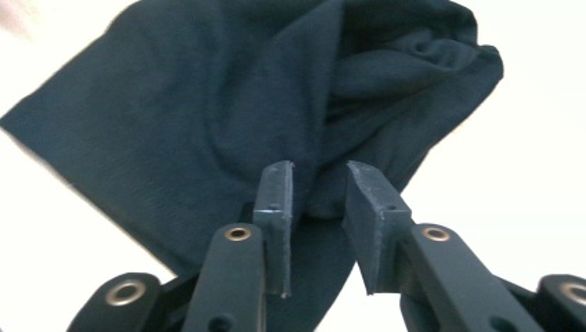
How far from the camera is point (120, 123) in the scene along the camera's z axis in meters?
0.168

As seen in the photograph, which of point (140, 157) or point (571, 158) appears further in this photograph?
point (571, 158)

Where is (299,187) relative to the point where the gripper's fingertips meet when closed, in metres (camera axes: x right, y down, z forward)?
(-0.005, 0.005, 0.045)

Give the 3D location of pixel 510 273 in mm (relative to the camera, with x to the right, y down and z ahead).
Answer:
(122, 60, 166)

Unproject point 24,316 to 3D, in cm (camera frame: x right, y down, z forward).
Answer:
(-12.6, 7.0, 14.0)

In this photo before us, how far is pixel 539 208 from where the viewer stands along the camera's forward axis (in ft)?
0.596

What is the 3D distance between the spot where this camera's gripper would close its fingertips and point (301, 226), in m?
0.052

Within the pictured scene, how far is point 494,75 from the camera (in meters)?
0.186

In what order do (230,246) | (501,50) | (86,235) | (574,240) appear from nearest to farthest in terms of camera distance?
(230,246)
(86,235)
(574,240)
(501,50)

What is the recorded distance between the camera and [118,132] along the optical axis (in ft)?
0.547

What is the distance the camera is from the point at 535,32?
0.234m

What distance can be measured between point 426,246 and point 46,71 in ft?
0.773

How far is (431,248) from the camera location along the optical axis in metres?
0.065

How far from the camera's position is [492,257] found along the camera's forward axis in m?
0.168

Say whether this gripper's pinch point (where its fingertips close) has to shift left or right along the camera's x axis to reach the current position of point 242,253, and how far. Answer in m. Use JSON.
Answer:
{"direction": "left", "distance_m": 0.019}

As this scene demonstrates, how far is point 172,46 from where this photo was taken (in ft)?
0.565

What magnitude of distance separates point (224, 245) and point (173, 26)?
0.155 m

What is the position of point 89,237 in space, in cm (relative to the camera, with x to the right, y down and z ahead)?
(-10.6, 3.7, 15.5)

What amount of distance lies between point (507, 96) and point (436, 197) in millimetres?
100

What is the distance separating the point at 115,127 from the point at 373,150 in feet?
0.478

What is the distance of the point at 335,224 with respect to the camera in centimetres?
15.6

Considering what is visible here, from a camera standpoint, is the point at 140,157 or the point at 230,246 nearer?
the point at 230,246

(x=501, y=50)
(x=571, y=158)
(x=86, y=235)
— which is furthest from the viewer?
(x=501, y=50)

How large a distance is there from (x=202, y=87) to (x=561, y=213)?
0.228 m

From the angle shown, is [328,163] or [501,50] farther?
[501,50]

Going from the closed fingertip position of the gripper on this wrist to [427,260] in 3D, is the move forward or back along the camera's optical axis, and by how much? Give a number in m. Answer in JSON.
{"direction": "back", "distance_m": 0.051}

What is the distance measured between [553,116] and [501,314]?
22.4cm
